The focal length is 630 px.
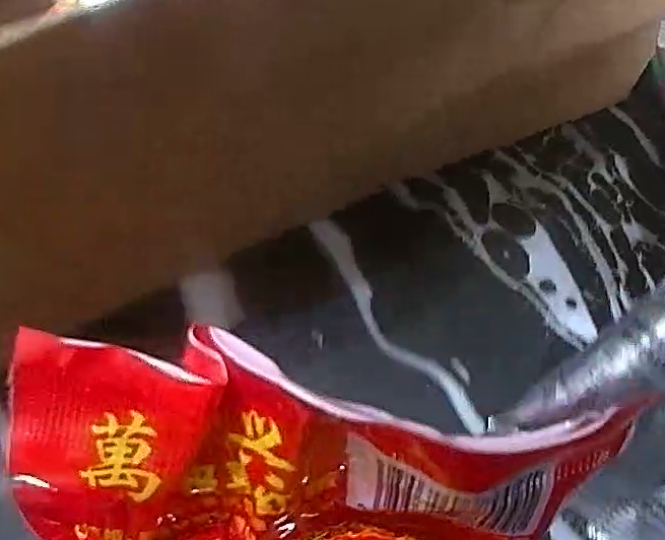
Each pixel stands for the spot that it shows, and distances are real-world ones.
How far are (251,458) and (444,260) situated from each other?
3.08 inches

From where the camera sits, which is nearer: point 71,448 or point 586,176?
point 71,448

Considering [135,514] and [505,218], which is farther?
[505,218]

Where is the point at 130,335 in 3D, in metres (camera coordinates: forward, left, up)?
(0.131, 0.044, -0.014)

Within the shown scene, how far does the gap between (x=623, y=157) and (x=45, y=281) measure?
15.3 centimetres

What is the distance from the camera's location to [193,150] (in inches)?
3.68

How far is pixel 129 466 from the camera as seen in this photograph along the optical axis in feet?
0.262

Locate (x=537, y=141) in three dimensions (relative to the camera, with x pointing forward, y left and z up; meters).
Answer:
(0.163, -0.056, 0.037)

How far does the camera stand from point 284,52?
82mm

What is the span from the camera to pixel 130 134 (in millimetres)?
82

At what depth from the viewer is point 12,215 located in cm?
8.2

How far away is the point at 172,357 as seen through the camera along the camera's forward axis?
0.130m

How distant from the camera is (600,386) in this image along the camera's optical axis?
0.109 meters

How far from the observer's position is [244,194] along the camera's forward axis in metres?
0.115

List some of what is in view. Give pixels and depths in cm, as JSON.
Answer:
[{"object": "dark marbled table", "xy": [414, 252], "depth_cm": 14.5}, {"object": "box", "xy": [110, 110], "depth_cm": 7.5}]

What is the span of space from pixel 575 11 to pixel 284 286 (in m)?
0.086

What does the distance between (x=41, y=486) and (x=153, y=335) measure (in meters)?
0.056

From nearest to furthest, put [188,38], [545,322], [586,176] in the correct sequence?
[188,38] → [545,322] → [586,176]
